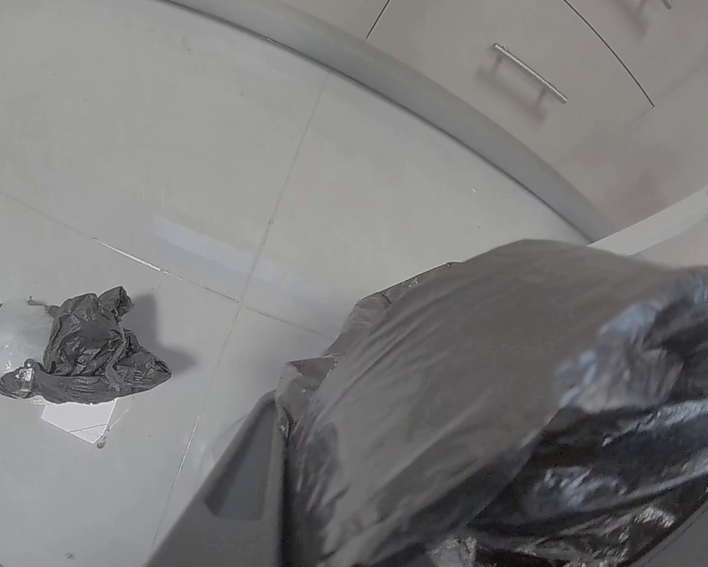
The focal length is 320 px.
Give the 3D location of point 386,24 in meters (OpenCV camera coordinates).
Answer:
(0.066, -0.369, 0.376)

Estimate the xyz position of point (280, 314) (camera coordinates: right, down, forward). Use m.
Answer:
(-0.081, 0.036, 0.353)

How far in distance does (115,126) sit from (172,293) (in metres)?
0.235

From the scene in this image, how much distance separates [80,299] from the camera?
0.175m

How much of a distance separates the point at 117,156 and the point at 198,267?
176mm

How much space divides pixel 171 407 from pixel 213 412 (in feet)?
0.139

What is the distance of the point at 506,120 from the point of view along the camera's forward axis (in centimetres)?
49.9

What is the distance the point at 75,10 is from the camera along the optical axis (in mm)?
281

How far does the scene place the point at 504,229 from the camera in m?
0.611

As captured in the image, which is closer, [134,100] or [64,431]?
[64,431]

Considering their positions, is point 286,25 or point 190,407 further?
point 286,25

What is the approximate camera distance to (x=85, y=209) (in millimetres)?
263

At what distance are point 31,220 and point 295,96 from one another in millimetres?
418

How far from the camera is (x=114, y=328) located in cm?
19.8

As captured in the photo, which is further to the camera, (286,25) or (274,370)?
(286,25)

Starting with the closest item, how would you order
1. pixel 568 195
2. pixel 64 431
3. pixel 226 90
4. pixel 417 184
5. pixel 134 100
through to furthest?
pixel 64 431 < pixel 134 100 < pixel 226 90 < pixel 417 184 < pixel 568 195

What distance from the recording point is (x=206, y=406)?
29.0cm

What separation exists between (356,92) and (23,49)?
58.5 cm

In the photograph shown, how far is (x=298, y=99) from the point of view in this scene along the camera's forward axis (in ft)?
1.481

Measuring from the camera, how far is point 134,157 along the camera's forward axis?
0.303 meters

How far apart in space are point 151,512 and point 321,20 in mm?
665

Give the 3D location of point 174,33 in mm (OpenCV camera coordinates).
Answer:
(-285, -414, 369)

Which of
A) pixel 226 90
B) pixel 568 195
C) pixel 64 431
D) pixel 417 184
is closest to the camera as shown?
pixel 64 431
